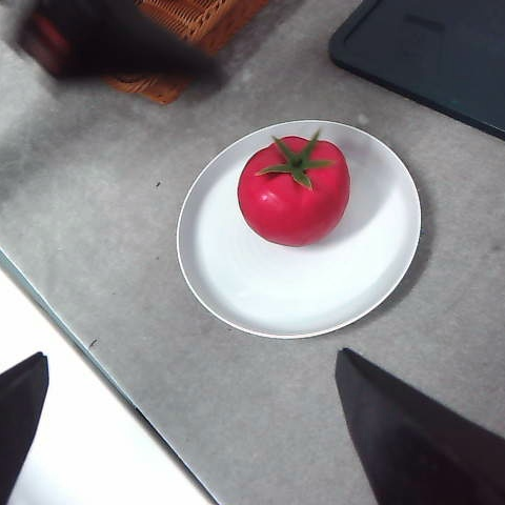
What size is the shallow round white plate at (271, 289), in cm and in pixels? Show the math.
Real span ≈ 18.4 cm
Endpoints: (188, 284), (408, 174)
Span in the image = √((408 - 188)² + (284 - 174)²) = 246 px
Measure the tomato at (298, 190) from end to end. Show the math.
Real span ≈ 7.7 cm
Endpoints: (238, 199), (348, 183)
Span in the image = √((348 - 238)² + (199 - 183)²) = 111 px
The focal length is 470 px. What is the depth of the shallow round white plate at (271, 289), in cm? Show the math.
Depth = focal length · real span / span in the image = 470 · 18.4 / 246 = 35.2 cm
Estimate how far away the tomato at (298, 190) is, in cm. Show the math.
Depth = focal length · real span / span in the image = 470 · 7.7 / 111 = 32.6 cm
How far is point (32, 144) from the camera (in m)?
0.539
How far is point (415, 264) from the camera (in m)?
0.339
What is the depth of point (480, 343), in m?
0.305
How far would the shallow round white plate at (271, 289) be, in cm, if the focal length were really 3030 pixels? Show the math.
Depth = focal length · real span / span in the image = 3030 · 18.4 / 246 = 226.6 cm
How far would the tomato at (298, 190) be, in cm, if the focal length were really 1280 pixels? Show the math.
Depth = focal length · real span / span in the image = 1280 · 7.7 / 111 = 88.8 cm
